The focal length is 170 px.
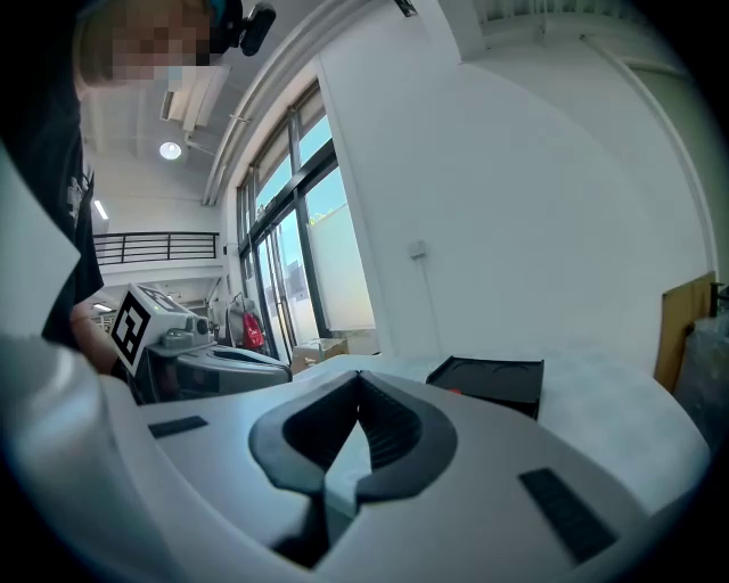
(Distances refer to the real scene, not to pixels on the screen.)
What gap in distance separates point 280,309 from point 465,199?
2.390 m

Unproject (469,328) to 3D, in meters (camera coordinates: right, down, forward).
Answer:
(0.510, 0.193, 0.740)

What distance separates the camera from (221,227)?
3.349 m

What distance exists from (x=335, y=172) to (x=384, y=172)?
92.1cm

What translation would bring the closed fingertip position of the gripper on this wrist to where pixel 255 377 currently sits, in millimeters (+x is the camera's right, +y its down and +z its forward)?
(-82, 21, 12)

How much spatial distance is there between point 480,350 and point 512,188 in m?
0.763

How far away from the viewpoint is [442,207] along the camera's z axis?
0.764 meters

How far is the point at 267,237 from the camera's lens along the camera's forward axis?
2410mm

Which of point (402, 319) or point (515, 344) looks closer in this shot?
point (515, 344)

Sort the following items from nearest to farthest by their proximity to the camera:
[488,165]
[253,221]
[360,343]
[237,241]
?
[488,165] < [360,343] < [253,221] < [237,241]

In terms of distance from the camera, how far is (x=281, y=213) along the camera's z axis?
6.968ft

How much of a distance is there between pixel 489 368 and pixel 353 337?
1.399 meters

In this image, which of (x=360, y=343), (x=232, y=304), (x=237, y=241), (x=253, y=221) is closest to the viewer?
(x=360, y=343)

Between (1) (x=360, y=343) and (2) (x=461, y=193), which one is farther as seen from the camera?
(1) (x=360, y=343)

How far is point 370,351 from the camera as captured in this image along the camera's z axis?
5.020 feet

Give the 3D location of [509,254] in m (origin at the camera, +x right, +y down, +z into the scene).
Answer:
(0.632, -0.148, 0.606)

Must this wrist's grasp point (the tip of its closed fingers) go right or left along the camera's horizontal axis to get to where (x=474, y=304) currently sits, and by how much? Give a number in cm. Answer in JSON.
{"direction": "right", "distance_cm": 52.4}

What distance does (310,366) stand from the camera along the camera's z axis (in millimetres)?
1290

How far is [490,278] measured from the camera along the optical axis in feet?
2.192

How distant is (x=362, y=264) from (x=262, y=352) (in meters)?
2.417

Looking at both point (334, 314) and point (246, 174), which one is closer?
point (334, 314)

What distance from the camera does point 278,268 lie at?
2.259 meters

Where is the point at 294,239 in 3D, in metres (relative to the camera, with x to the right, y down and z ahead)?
(-0.867, -0.610, 2.014)

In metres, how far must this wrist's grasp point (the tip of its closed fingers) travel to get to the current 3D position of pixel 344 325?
1.601

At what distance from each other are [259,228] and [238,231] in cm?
139.3

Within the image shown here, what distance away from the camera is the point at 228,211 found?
3111mm

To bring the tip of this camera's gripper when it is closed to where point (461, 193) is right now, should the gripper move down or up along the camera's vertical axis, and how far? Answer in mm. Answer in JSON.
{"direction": "up", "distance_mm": 511}
